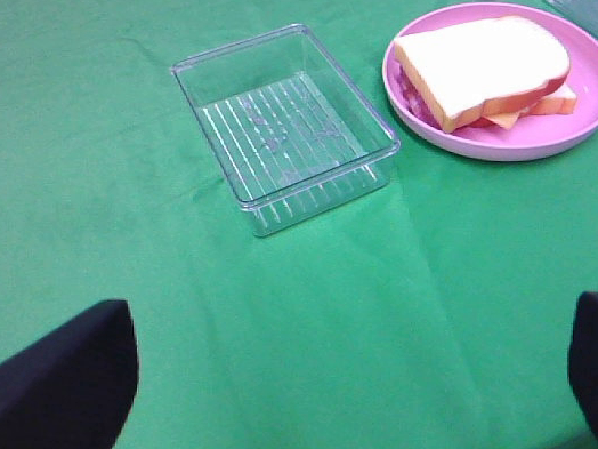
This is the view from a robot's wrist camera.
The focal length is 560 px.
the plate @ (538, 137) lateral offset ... 6.6 inches to the right
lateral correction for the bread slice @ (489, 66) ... right
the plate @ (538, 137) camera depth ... 19.5 inches
